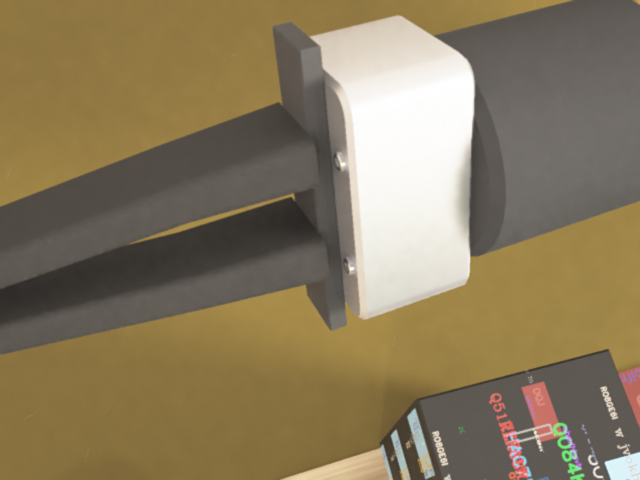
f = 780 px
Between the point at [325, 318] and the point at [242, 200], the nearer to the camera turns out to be the point at [242, 200].
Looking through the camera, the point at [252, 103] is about 0.44 metres away.
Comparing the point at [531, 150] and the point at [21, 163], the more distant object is the point at [21, 163].
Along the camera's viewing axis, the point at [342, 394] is 0.38 metres out.
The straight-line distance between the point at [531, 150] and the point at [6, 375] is 0.29 metres.
